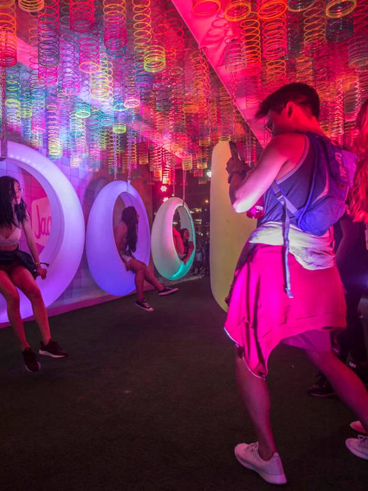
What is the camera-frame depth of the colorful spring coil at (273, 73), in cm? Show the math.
Opposite edges: (268, 59), (268, 95)
Physical size across the line of sight ≈ 33.4 cm
Apparent size = 95 - 59 = 36 px
Focal length ≈ 340 px
Depth = focal length * physical size / apparent size = 340 * 33.4 / 36 = 315.4 cm
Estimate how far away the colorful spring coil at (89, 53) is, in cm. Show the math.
Opposite edges: (89, 33), (89, 74)
Physical size across the line of sight ≈ 32.8 cm
Apparent size = 74 - 33 = 41 px
Depth = focal length * physical size / apparent size = 340 * 32.8 / 41 = 272.0 cm
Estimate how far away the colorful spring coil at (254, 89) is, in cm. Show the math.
Opposite edges: (253, 74), (253, 108)
Physical size across the line of sight ≈ 35.4 cm
Apparent size = 108 - 74 = 34 px
Depth = focal length * physical size / apparent size = 340 * 35.4 / 34 = 354.0 cm
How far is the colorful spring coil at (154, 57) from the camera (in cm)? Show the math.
Opposite edges: (155, 44), (154, 73)
Physical size across the line of sight ≈ 21.3 cm
Apparent size = sqrt((155 - 154)^2 + (73 - 44)^2) = 29 px
Depth = focal length * physical size / apparent size = 340 * 21.3 / 29 = 249.7 cm
